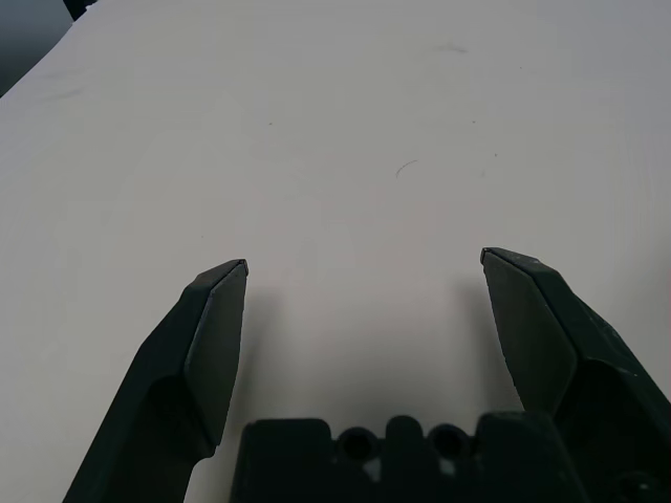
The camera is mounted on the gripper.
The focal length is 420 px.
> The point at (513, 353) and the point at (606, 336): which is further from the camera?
I'd go with the point at (513, 353).
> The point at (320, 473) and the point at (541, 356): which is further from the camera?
I'd go with the point at (541, 356).
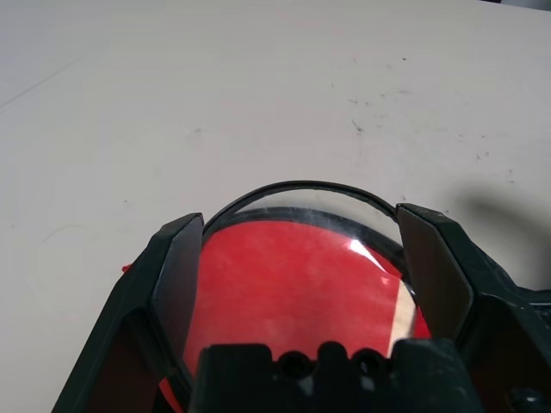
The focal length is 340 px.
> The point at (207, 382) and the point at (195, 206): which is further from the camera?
I'd go with the point at (195, 206).
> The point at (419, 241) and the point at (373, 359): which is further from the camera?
I'd go with the point at (419, 241).
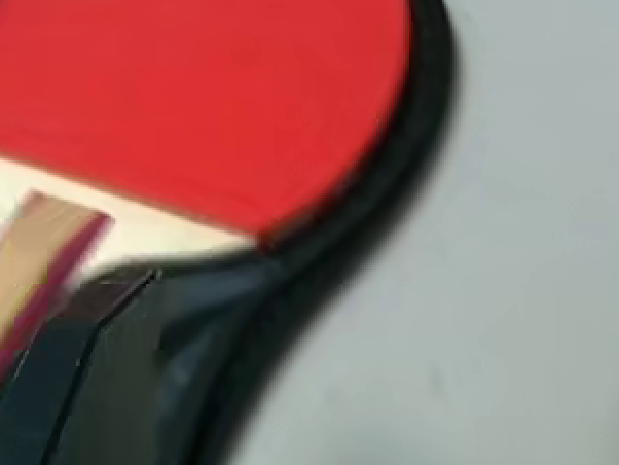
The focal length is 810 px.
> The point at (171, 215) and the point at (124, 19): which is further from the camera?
I'd go with the point at (124, 19).
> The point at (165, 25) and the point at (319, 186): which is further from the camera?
I'd go with the point at (165, 25).
